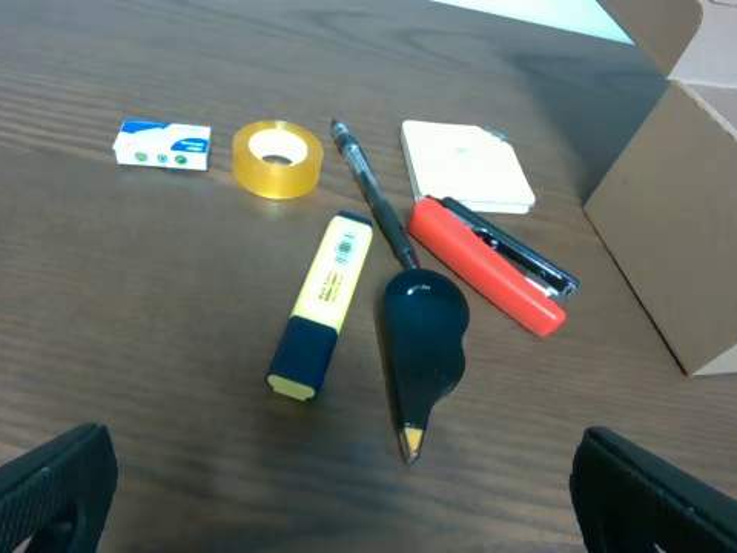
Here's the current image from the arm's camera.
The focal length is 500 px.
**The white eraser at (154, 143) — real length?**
5.3 cm

